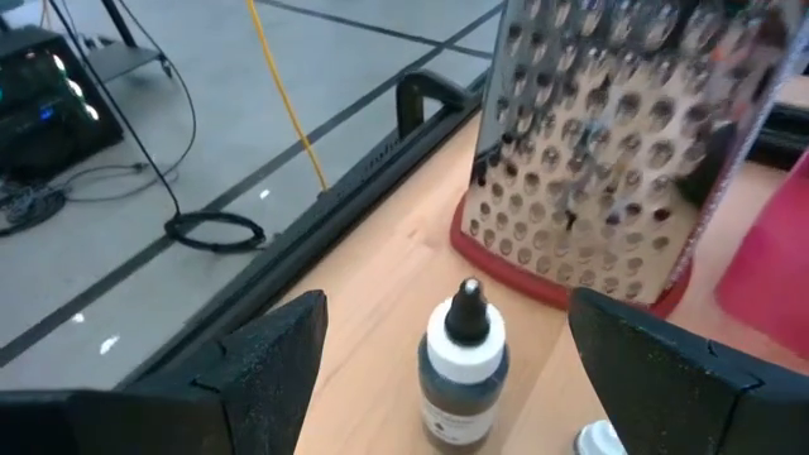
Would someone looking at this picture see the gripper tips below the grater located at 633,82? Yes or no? Yes.
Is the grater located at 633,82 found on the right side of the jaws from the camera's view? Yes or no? Yes.
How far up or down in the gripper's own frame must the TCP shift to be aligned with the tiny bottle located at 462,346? 28 mm down.
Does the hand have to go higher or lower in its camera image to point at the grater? Up.
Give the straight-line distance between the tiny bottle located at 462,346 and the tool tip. Approximately 35 mm.
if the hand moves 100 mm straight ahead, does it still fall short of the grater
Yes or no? No.
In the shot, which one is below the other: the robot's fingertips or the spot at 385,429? The spot at 385,429.
